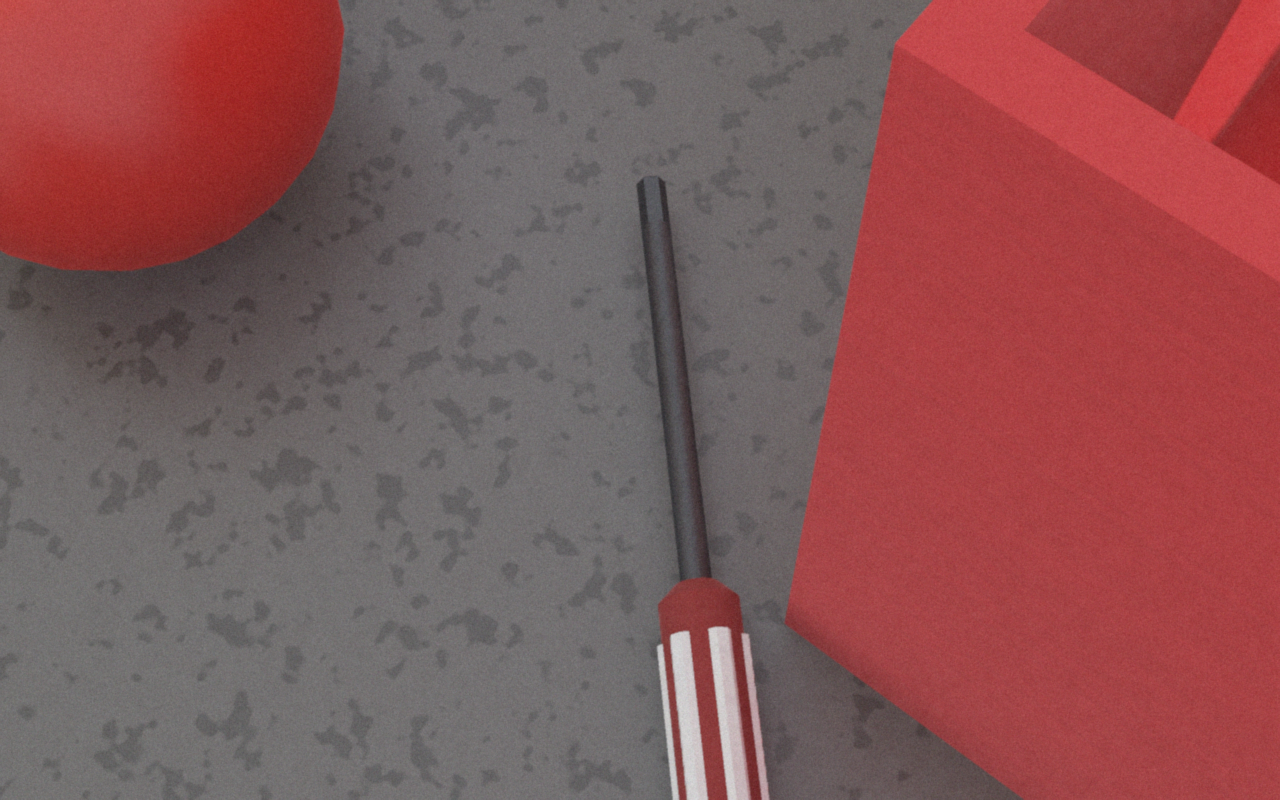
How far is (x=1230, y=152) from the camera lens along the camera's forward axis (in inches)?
14.31

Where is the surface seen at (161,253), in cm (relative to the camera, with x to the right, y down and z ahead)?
(-8.2, -2.5, 32.7)

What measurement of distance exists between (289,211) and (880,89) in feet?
0.386

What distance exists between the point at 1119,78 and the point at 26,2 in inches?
6.58

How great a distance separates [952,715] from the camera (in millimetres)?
306

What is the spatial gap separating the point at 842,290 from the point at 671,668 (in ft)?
0.275

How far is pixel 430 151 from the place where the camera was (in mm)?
369

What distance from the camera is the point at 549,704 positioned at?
1.057 ft

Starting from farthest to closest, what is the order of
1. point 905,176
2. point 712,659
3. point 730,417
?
point 730,417
point 712,659
point 905,176

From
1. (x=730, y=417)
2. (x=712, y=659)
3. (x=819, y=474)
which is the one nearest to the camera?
(x=819, y=474)

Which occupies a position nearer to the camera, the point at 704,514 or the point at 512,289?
the point at 704,514

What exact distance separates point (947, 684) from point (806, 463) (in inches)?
2.28

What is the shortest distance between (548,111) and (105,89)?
0.328 feet

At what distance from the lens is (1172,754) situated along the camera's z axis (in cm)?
25.8

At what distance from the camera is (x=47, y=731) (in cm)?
32.1

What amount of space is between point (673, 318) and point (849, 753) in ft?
0.272

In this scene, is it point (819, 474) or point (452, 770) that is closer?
point (819, 474)

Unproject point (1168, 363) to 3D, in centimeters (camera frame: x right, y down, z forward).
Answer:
(5.1, -0.4, 18.4)

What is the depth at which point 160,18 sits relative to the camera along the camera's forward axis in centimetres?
29.8

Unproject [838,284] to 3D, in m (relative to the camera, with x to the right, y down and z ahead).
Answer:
(0.037, -0.022, 0.356)

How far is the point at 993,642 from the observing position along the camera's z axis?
27.0cm

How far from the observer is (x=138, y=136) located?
302mm
